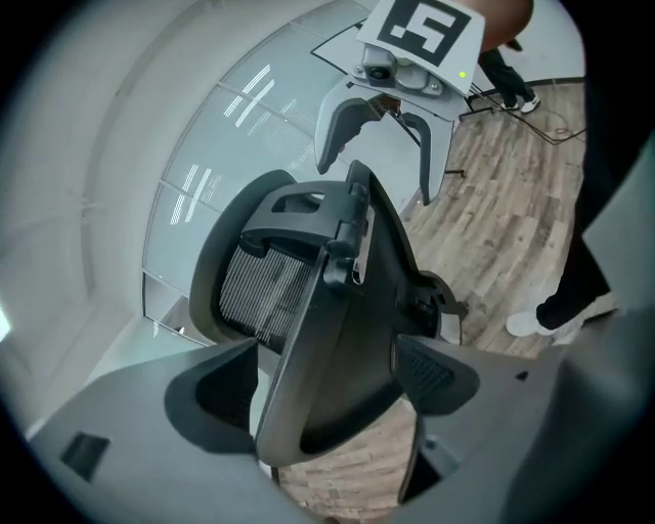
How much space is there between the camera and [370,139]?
128.8cm

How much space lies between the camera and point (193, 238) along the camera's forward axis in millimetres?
1251

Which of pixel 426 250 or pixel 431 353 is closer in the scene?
pixel 431 353

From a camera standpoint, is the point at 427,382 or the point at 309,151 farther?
the point at 309,151

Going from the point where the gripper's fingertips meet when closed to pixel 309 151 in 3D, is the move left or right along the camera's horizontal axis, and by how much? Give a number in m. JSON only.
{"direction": "left", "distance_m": 0.177}

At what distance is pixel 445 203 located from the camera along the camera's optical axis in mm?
1162

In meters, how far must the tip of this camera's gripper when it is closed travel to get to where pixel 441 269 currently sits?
1.182

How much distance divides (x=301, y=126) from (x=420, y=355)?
5.469ft

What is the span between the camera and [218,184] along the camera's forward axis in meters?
1.143

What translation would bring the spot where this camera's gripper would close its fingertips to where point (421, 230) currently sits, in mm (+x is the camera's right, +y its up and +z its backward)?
(851, 343, -1176)

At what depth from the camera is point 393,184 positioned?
153.8 cm

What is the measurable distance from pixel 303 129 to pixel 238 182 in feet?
2.474

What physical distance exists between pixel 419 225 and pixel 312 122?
138.5 centimetres

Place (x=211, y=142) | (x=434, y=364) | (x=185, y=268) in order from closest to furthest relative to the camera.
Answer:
(x=434, y=364) → (x=211, y=142) → (x=185, y=268)

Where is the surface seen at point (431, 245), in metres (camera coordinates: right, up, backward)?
(0.852, 0.140, -1.132)

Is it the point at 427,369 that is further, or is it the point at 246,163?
the point at 246,163

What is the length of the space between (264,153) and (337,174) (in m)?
0.697

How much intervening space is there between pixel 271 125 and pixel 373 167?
1049 mm

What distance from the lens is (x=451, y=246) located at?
0.969 m

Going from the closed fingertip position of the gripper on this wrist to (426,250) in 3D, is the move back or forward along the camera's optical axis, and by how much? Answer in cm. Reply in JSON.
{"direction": "forward", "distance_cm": 104.5}

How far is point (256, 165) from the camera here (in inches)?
45.93

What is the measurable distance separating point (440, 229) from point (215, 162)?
204.6cm

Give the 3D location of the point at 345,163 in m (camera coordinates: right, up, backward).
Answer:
(0.167, 0.958, -1.338)

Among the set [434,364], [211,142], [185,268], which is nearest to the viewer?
[434,364]

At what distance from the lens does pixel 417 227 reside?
52.77 inches

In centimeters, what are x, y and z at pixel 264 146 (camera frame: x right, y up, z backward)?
(-56.0, 101.8, -111.8)

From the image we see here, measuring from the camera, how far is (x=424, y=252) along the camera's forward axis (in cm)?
116.2
